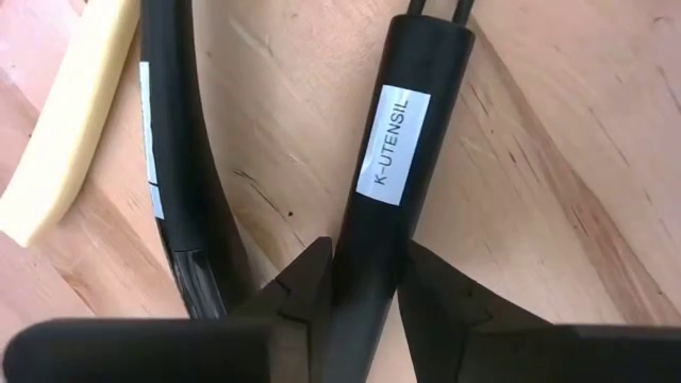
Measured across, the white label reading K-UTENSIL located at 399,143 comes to 0.4 inches.
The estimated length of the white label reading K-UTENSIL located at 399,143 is 1.1 inches.
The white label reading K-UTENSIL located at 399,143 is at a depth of 3.2 inches.
